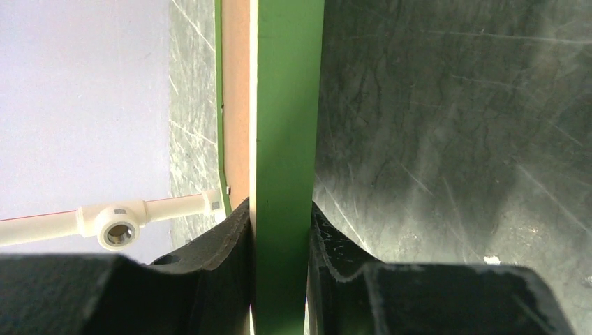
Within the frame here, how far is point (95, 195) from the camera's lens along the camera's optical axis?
2.139 feet

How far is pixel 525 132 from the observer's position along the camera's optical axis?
0.493 ft

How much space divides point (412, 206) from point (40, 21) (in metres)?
0.614

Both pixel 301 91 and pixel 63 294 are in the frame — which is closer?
pixel 63 294

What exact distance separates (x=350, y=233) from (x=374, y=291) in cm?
23.4

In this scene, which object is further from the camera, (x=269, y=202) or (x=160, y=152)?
(x=160, y=152)

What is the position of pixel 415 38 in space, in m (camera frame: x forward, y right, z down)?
(0.189, 0.076, -0.083)

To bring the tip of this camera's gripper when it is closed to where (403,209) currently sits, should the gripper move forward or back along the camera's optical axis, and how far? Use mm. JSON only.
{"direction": "forward", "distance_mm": 65}

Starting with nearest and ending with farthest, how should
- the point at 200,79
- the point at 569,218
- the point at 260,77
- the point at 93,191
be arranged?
the point at 260,77 → the point at 569,218 → the point at 200,79 → the point at 93,191

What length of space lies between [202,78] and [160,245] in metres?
0.525

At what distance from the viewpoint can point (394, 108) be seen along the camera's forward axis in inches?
8.19

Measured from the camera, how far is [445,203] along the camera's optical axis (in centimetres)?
18.9

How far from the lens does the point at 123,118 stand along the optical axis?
61.2 centimetres

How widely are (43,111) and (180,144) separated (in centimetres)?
23.6

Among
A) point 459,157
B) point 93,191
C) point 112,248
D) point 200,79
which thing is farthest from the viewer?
point 93,191

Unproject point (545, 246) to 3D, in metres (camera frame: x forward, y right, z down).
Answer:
(0.150, 0.126, 0.039)

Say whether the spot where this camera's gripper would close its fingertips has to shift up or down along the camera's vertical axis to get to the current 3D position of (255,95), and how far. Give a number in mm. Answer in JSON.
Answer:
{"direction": "up", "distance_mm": 40}

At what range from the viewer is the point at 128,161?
0.658 m

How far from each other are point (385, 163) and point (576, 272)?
117 millimetres

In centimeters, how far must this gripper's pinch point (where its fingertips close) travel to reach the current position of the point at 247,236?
4.6

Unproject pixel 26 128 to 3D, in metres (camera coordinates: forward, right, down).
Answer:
(0.529, -0.477, -0.072)

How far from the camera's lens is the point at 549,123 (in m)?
0.142

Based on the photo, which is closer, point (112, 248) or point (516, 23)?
point (516, 23)

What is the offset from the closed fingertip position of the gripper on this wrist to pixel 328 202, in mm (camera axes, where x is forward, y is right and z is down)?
(129, 37, 13)

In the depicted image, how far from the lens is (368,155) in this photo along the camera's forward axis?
0.762ft

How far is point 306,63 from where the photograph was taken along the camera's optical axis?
93 mm

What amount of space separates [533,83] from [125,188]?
0.742m
